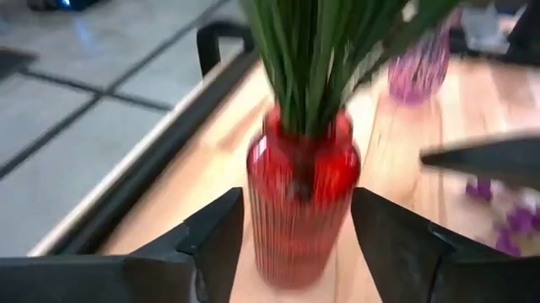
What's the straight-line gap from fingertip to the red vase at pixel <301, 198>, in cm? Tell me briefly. The red vase at pixel <301, 198> sits 0.4 centimeters from the gripper's fingertips.
